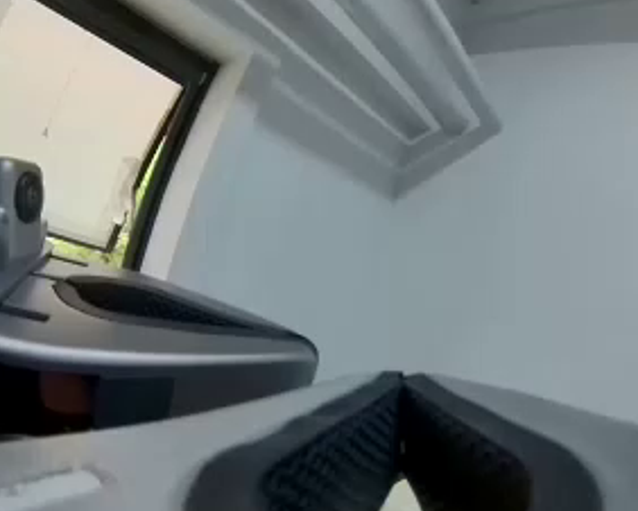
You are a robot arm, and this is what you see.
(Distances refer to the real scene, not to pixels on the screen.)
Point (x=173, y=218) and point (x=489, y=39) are 2.08 m apart.
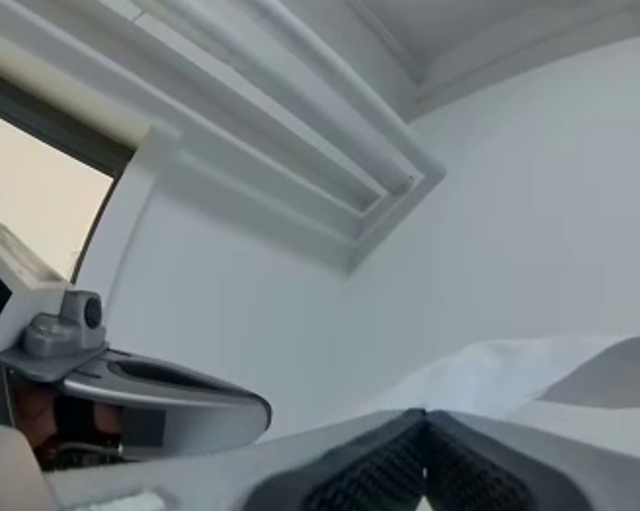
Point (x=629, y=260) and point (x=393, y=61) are 2.22 m apart.
